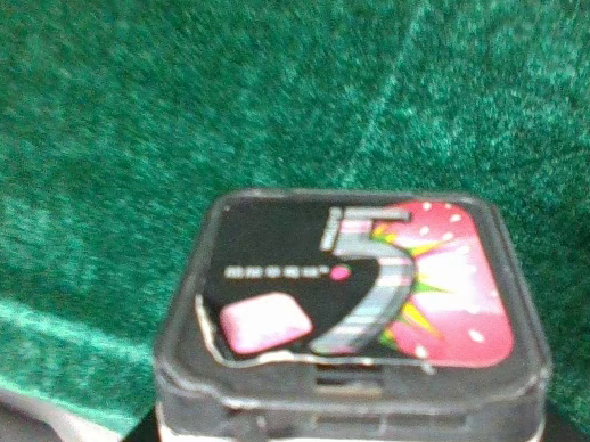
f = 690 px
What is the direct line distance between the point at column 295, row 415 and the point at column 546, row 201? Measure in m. about 0.193 meters
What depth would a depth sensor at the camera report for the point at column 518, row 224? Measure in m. about 0.243 meters
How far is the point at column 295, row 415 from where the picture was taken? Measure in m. about 0.069 meters
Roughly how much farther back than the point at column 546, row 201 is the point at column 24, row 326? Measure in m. about 0.054 meters
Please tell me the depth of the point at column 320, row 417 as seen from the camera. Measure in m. about 0.069 meters
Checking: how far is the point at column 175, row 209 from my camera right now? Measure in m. about 0.259 meters
